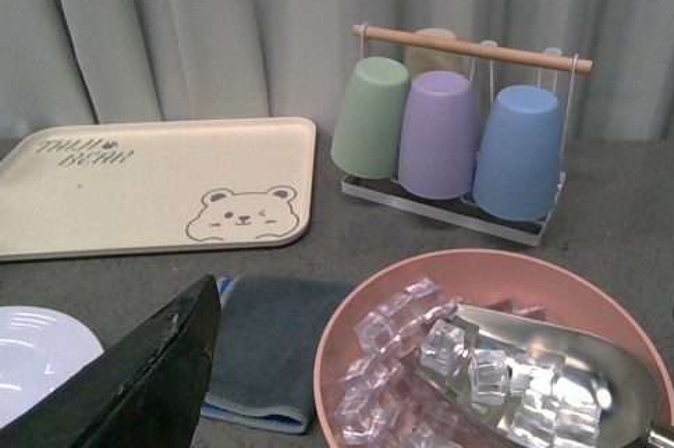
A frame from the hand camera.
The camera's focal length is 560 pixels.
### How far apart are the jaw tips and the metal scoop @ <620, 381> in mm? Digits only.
254

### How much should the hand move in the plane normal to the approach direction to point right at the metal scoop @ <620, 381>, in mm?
118 right / 186 down

